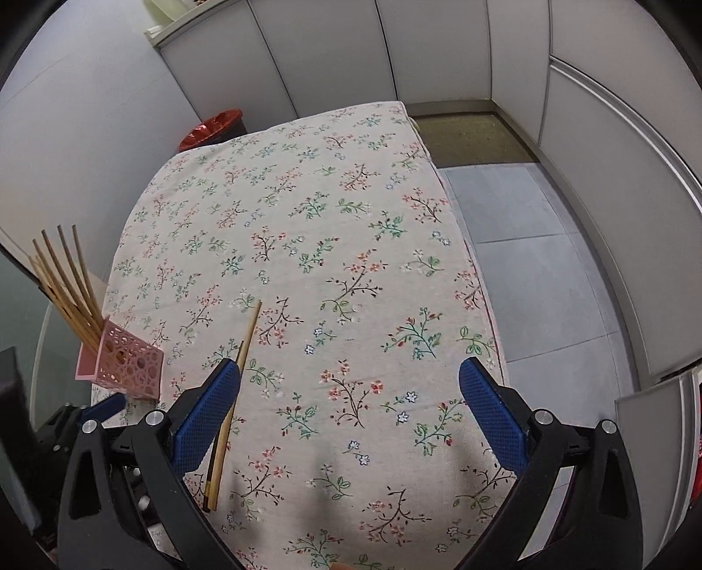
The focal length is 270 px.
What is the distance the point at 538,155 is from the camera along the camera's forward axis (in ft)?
2.152

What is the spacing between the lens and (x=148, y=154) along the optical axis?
61.4 centimetres

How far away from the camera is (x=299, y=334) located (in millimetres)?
253

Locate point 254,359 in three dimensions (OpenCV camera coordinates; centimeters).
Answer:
(-9.6, 7.3, 25.2)

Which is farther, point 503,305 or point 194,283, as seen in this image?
point 503,305

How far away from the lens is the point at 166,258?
1.236 feet

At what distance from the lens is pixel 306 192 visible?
13.90 inches

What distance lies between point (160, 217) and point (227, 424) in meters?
0.453

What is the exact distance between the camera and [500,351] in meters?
0.197

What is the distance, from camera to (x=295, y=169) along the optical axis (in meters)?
0.388

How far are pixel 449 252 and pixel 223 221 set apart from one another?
32.5 cm

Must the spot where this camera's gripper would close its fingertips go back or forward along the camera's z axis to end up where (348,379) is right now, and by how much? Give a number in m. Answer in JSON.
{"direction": "forward", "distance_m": 0.090}

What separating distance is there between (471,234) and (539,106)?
1.603ft

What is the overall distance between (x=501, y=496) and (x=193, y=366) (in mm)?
331

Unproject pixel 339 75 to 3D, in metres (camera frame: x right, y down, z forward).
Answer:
(-0.043, -0.773, 0.767)

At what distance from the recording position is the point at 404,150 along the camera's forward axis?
0.350m

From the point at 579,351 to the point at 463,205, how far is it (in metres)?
0.485

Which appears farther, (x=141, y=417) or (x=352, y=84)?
(x=352, y=84)

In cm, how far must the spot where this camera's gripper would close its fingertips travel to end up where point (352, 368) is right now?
10.0

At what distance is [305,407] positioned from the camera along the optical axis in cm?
21.6

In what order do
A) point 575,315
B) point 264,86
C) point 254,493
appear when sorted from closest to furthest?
1. point 254,493
2. point 575,315
3. point 264,86

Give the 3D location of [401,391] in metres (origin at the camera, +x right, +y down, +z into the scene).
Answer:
(0.041, 0.084, 0.203)

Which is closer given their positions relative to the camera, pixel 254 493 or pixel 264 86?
pixel 254 493

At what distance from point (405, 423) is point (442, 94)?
112.1 cm

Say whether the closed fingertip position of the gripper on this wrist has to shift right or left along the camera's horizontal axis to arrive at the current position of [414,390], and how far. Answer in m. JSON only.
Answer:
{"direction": "right", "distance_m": 0.049}

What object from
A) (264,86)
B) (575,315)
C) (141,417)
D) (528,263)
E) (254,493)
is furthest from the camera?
(264,86)

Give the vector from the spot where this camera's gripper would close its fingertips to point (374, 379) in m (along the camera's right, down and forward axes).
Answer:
(0.018, 0.040, 0.085)
